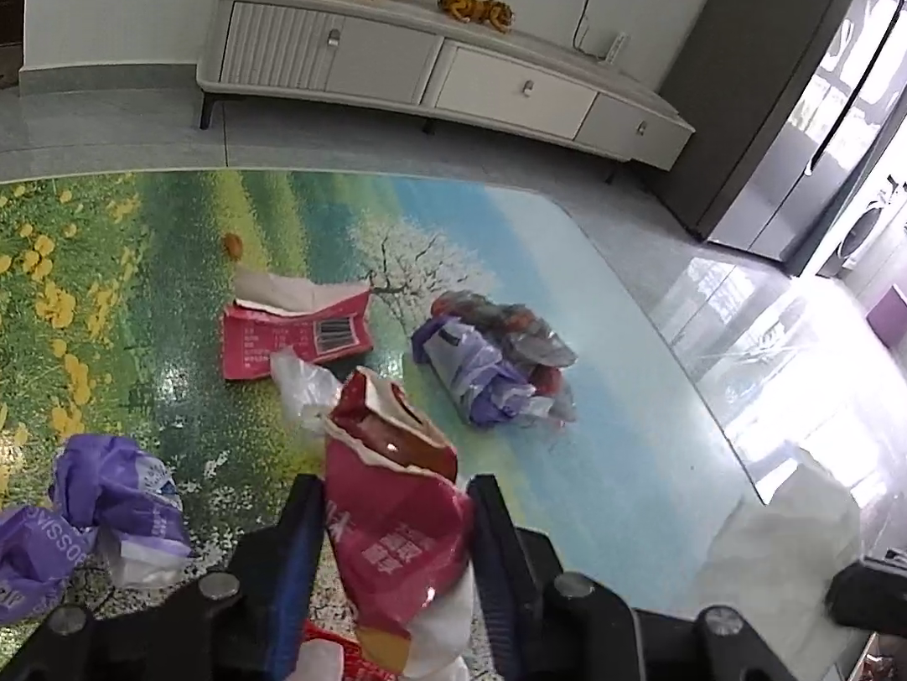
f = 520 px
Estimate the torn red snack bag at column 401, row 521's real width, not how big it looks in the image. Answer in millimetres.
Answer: Approx. 30 millimetres.
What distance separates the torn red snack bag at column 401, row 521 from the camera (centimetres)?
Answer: Approx. 10.0 centimetres.
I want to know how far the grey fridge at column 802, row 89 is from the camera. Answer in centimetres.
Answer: Approx. 123.3 centimetres.
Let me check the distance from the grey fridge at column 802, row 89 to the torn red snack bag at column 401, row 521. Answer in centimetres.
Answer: Approx. 209.7 centimetres.
